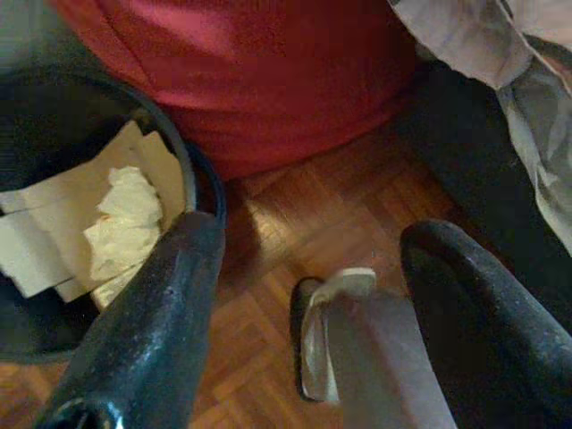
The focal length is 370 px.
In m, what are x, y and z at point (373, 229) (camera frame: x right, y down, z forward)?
(0.147, 0.025, 0.615)

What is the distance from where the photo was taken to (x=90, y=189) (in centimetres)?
47.3

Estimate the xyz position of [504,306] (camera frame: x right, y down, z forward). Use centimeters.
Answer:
(3.9, 1.6, 6.3)

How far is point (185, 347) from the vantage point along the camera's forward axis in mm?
63

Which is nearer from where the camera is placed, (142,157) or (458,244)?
(458,244)

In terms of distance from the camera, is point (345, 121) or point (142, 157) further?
point (345, 121)

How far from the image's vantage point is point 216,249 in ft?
0.278

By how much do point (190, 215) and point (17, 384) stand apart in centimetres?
69.8

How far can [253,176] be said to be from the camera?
622 millimetres

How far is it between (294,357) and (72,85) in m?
0.477

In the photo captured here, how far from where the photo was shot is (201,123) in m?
0.402

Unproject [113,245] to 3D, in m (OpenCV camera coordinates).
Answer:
(-0.218, 0.038, 0.447)

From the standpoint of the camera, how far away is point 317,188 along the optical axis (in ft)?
2.042

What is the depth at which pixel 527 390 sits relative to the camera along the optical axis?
56 mm

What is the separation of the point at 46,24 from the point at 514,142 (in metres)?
0.486

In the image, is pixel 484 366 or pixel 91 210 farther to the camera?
pixel 91 210

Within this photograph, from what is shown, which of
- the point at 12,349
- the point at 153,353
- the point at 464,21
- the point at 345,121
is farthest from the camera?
the point at 345,121

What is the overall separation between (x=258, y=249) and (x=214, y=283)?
53.1 cm

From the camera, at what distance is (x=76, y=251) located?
459 mm

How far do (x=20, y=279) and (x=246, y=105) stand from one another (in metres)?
0.330

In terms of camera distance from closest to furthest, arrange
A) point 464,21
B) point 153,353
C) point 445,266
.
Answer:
1. point 153,353
2. point 445,266
3. point 464,21

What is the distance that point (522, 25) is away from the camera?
0.835 feet

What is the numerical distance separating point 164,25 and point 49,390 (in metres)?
0.607
